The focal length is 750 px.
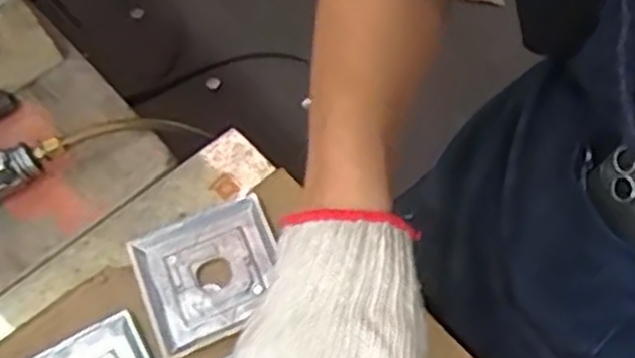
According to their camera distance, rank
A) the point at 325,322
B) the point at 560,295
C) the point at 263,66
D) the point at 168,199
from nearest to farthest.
the point at 325,322
the point at 560,295
the point at 168,199
the point at 263,66

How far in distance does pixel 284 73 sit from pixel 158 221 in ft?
3.186

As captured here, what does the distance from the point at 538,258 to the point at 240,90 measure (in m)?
0.997

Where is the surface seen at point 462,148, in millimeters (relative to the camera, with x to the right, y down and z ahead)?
(113, -23, 578)

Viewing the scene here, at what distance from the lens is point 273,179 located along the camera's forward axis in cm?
54.3

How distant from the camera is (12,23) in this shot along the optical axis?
1.878ft

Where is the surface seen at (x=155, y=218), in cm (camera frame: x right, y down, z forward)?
(-10.6, 2.7, 54.5)

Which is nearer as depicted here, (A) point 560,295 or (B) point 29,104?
(A) point 560,295

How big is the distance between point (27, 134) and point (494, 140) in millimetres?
344

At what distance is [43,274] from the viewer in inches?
21.39

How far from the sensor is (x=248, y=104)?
1439mm

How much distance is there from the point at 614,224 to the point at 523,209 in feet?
0.280

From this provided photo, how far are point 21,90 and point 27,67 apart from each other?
0.74 inches

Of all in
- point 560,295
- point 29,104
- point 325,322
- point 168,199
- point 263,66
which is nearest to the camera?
point 325,322

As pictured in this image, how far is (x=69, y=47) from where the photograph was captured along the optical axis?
61.6 cm

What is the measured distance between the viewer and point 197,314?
1.656 feet

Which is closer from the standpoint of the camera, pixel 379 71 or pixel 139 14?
pixel 379 71

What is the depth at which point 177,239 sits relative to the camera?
20.77 inches

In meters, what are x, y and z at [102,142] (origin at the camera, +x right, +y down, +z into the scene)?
(-0.148, -0.025, 0.578)

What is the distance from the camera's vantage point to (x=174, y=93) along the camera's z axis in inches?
56.11

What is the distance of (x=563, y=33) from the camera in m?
0.398

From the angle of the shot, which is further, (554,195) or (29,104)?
(29,104)

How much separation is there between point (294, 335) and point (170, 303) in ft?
0.741
